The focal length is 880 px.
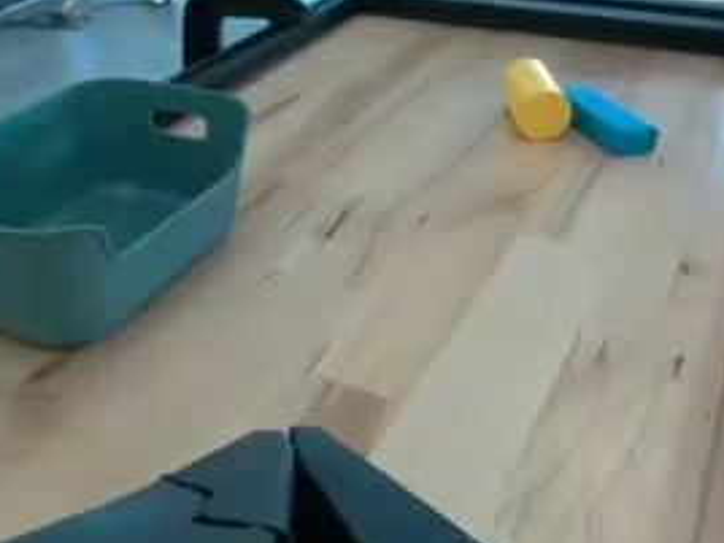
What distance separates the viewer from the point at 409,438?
12.13 inches

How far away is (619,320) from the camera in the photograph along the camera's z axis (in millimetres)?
381

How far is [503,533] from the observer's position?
274mm

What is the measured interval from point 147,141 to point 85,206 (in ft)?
0.150

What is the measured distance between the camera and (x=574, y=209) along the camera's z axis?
468 millimetres

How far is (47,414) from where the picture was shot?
30.2cm

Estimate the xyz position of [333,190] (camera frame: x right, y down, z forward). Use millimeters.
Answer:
(-17, -43, 475)

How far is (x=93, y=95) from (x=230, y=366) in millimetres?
180

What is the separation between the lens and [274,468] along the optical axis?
0.296 feet

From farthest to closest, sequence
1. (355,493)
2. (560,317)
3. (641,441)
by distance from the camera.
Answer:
1. (560,317)
2. (641,441)
3. (355,493)

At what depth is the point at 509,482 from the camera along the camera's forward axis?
11.57 inches

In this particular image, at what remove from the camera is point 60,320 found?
0.324 meters

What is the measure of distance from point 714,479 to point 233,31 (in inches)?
20.82

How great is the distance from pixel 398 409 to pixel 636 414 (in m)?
0.083

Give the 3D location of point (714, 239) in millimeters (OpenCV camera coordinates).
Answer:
(161, -14, 446)

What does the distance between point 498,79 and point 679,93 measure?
11.3 centimetres

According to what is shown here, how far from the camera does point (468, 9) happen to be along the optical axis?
0.747 meters

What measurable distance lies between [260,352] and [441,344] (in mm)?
72

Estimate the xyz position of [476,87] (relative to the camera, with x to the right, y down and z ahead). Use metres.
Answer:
(0.073, -0.123, 0.621)

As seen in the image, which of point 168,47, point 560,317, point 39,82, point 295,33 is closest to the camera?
point 560,317

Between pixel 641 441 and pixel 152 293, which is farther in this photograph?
pixel 152 293

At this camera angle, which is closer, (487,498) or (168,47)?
(487,498)

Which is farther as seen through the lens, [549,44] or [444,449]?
[549,44]
